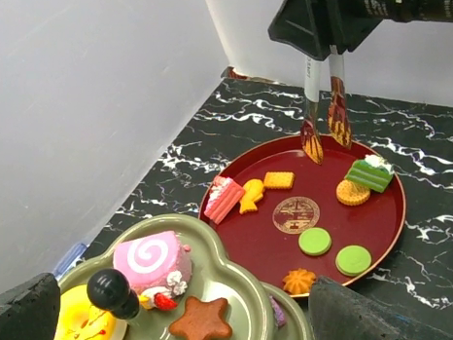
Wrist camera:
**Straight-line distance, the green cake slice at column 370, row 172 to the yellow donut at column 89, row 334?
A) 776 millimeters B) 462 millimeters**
B

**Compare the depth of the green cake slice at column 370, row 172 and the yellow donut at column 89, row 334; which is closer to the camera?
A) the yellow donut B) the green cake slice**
A

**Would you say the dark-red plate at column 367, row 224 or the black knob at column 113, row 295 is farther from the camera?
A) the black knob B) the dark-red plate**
B

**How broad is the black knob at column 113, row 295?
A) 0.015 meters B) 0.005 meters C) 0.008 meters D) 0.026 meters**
D

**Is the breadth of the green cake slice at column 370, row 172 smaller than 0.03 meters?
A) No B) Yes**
A

